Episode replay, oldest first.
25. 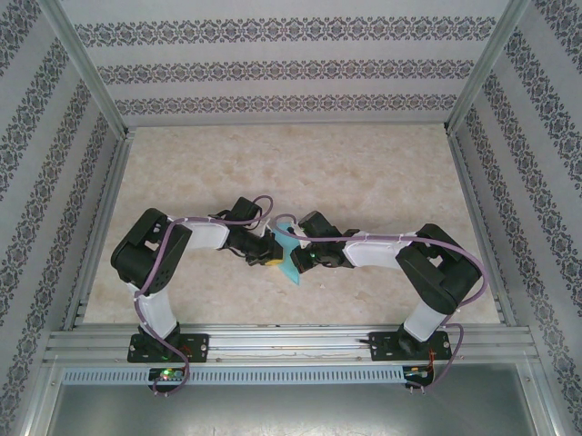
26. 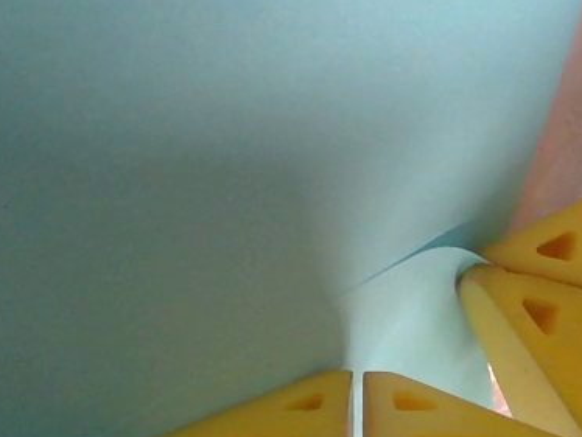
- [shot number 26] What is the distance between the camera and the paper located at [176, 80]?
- approx. 5.4 centimetres
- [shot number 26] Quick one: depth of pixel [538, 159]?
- approx. 11.4 centimetres
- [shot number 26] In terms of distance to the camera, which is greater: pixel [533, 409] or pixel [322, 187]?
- pixel [533, 409]
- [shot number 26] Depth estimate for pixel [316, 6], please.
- approx. 6.0 centimetres
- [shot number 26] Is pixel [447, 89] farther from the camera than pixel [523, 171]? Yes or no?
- no
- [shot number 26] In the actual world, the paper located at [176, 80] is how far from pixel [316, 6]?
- approx. 1.7 centimetres
